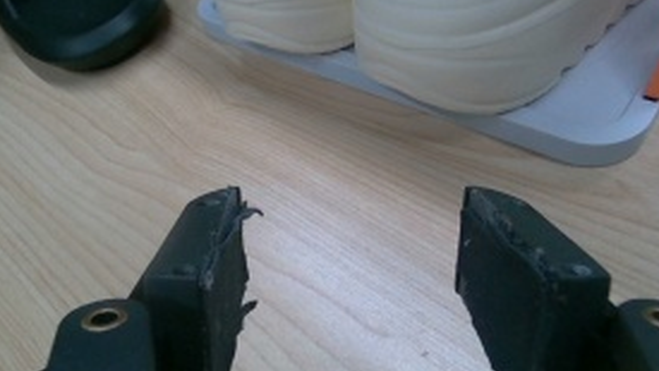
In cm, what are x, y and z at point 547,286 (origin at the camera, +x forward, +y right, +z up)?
(7.2, 3.0, -1.4)

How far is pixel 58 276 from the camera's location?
0.717 feet

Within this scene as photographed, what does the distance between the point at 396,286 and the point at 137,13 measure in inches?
8.63

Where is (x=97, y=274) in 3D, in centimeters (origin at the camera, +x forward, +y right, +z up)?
(21.5, -9.8, -3.7)

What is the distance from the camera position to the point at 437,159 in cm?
21.6

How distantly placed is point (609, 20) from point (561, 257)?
0.179 m

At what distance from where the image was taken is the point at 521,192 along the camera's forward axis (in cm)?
19.9

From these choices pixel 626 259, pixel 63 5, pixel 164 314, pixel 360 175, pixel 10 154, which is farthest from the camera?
pixel 63 5

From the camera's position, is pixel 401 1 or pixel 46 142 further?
pixel 46 142

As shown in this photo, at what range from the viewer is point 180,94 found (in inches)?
10.89

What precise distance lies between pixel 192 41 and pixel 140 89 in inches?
1.72

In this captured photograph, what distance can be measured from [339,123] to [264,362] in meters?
0.113

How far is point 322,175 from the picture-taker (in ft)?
0.732

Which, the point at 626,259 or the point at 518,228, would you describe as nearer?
the point at 518,228

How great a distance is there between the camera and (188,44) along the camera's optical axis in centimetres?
30.3

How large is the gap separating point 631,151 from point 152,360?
0.193m

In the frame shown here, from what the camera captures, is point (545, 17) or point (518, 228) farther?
point (545, 17)

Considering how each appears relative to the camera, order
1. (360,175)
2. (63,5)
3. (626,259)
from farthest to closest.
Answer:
(63,5) → (360,175) → (626,259)

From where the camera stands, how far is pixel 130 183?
0.243 metres

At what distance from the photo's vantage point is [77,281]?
0.215 meters

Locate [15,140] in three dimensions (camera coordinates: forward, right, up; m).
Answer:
(0.282, -0.174, 0.025)

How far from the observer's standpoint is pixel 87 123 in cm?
27.8
